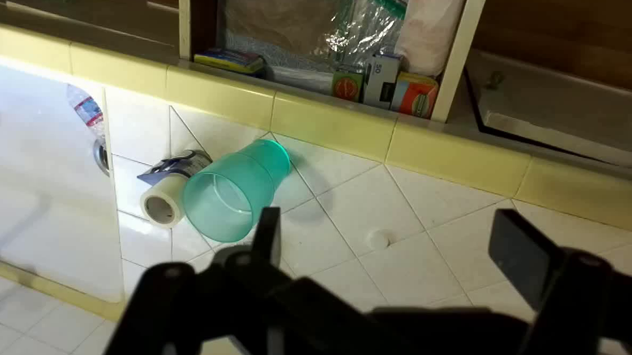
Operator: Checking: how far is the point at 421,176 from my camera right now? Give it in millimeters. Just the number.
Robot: 484
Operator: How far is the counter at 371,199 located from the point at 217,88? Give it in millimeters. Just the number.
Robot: 248
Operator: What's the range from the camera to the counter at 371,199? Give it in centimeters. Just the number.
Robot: 51.8
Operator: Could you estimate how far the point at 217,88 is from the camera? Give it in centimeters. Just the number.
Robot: 50.6
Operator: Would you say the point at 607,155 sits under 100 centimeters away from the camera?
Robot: Yep
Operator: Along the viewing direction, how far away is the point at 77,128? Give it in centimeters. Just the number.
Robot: 63.6
